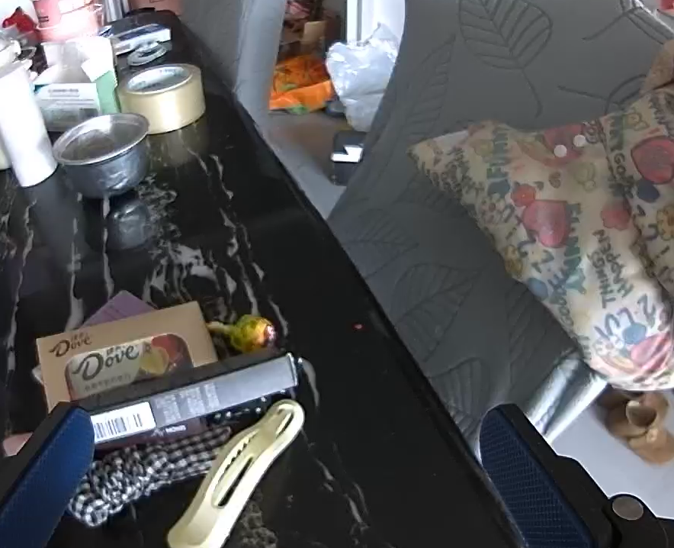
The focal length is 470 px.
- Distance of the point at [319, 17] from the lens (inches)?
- around 84.1 in
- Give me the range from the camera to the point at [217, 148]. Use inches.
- around 18.4 in
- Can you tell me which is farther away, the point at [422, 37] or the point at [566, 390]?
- the point at [422, 37]
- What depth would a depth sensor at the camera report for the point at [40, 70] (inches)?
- around 18.4 in
